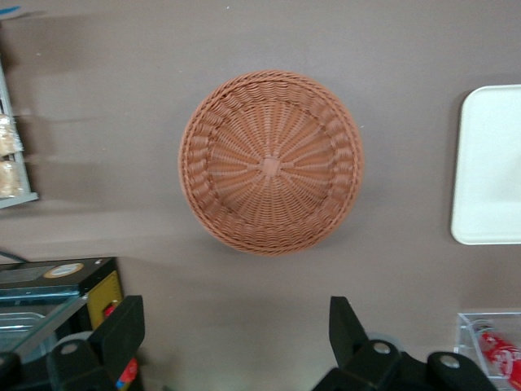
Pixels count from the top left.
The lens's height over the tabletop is 56 cm.
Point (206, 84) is 0 cm above the tabletop.
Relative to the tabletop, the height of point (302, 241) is 5 cm.
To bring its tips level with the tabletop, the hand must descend 41 cm.
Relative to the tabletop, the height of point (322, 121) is 2 cm.
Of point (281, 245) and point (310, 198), point (310, 198) is lower.
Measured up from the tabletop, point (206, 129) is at 3 cm.
